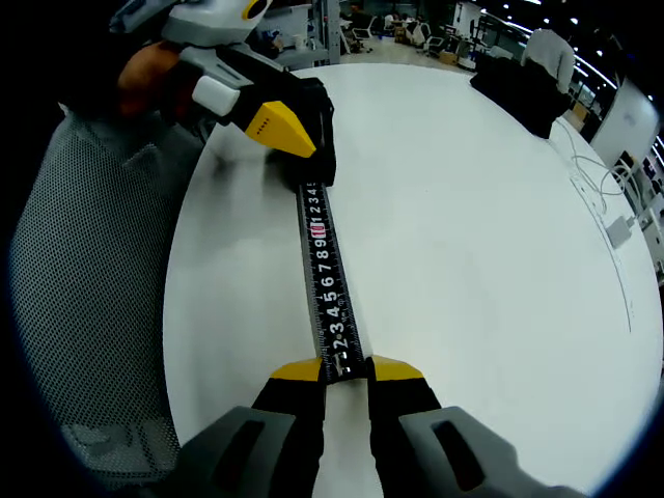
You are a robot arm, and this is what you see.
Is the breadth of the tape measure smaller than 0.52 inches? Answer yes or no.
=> No
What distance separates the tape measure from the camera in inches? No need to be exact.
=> About 5 inches
